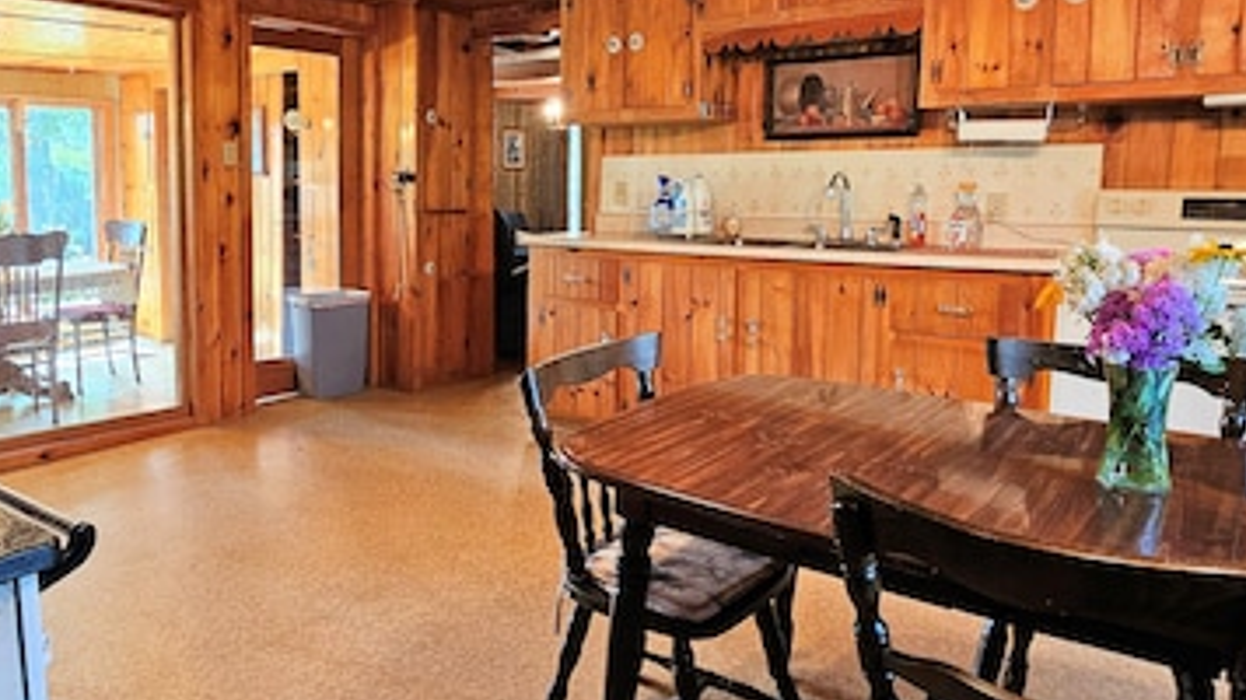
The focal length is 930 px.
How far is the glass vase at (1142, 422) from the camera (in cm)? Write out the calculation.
Edges: (1140, 367), (1133, 493)
Physical size ≈ 19.9 cm
Apparent size = sqrt((1140 - 1133)^2 + (493 - 367)^2) = 126 px
Distance = focal length * physical size / apparent size = 930 * 19.9 / 126 = 146.9 cm
